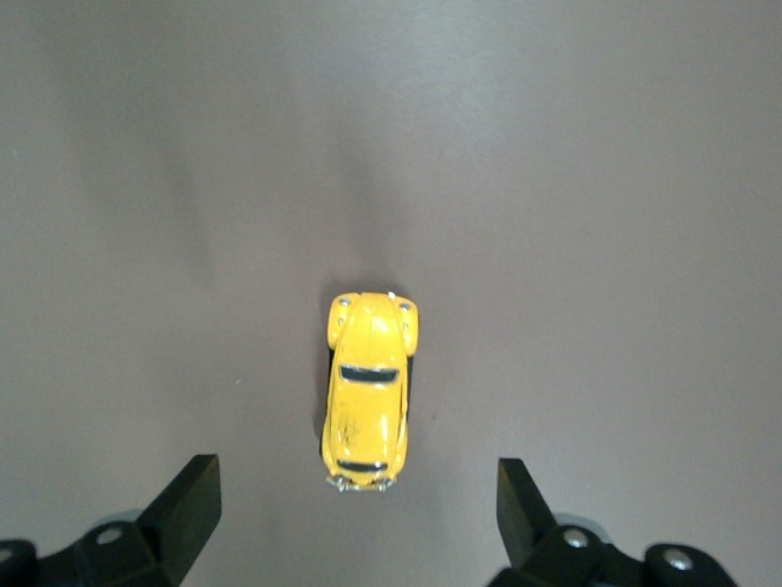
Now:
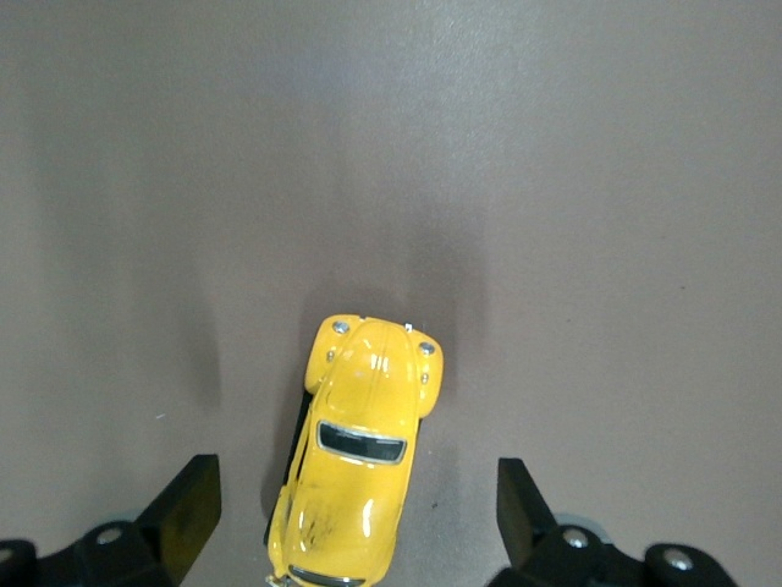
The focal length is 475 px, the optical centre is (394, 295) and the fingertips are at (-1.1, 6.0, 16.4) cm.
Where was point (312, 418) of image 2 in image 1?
[335, 365]
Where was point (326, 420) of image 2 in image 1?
[344, 363]
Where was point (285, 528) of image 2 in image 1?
[330, 440]
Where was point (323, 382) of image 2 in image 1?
[338, 339]
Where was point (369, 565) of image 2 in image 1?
[389, 452]
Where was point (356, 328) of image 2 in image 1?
[355, 301]
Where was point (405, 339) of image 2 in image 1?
[389, 303]
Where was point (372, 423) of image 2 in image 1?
[373, 361]
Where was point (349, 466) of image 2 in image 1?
[363, 389]
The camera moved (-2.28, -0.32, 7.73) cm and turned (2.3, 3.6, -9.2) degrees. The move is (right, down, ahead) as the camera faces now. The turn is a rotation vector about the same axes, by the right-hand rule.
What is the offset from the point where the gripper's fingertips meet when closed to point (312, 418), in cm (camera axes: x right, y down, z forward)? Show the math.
In image 1: (335, 365)
Lens distortion: small
With the camera's turn undone = (335, 365) rotated by (-2.3, -3.6, 9.2) degrees = (292, 372)
Shift in y = 372 - 418 = -46 px
Pixels from centre = 372 - 295 = 77 px
Depth = (focal length · move down - pixels from centre · move ahead) / shift = (475 · (-0.32) - 77 · 7.73) / (-46) = (-152 - 595.21) / (-46) = -747.21 / (-46) = 16.2 cm
Right of the camera = (x - centre x) · depth / focal length = (312 - 394) · 16.2 / 475 = -2.8 cm
Down from the camera = (y - centre y) · depth / focal length = (418 - 295) · 16.2 / 475 = 4.2 cm
From the fingertips = (right, down, depth) - fingertips = (-2.8, 4.2, 16.2) - (-1.1, 6.0, 16.4) = (-1.7, -1.8, -0.2) cm
Between the fingers? maybe
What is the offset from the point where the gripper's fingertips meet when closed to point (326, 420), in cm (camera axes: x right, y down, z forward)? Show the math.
In image 1: (344, 363)
Lens distortion: small
With the camera's turn undone = (344, 363) rotated by (-2.3, -3.6, 9.2) degrees = (301, 372)
Shift in y = 372 - 420 = -48 px
Pixels from centre = 372 - 295 = 77 px
Depth = (focal length · move down - pixels from centre · move ahead) / shift = (475 · (-0.32) - 77 · 7.73) / (-48) = (-152 - 595.21) / (-48) = -747.21 / (-48) = 15.6 cm
Right of the camera = (x - centre x) · depth / focal length = (326 - 394) · 15.6 / 475 = -2.2 cm
Down from the camera = (y - centre y) · depth / focal length = (420 - 295) · 15.6 / 475 = 4.1 cm
From the fingertips = (right, down, depth) - fingertips = (-2.2, 4.1, 15.6) - (-1.1, 6.0, 16.4) = (-1.1, -1.9, -0.8) cm
Between the fingers? no
